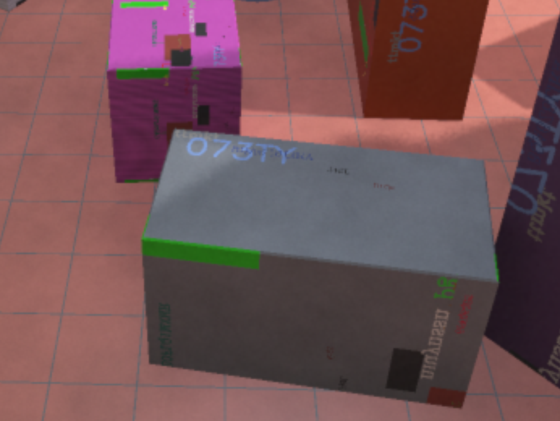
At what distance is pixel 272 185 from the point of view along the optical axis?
0.364 m

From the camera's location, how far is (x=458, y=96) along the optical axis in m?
0.513

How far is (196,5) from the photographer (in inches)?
18.35

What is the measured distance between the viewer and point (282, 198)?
0.359 meters

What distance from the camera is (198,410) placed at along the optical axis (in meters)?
0.377

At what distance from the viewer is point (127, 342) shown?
0.399 meters

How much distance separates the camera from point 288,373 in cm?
38.4

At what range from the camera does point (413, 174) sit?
37.3 cm
